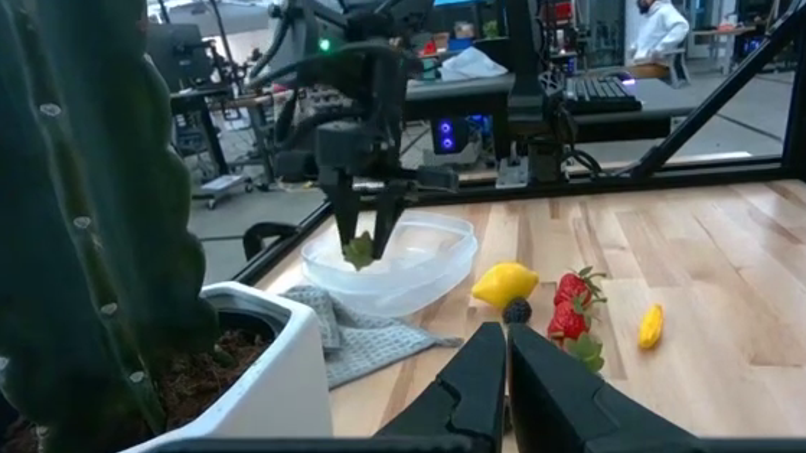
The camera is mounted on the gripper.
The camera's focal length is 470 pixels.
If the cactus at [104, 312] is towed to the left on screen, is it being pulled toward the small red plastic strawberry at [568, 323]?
No.

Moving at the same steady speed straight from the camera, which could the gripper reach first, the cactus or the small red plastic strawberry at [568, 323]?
The cactus.

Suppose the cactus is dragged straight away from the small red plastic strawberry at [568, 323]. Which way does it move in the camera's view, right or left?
Left.

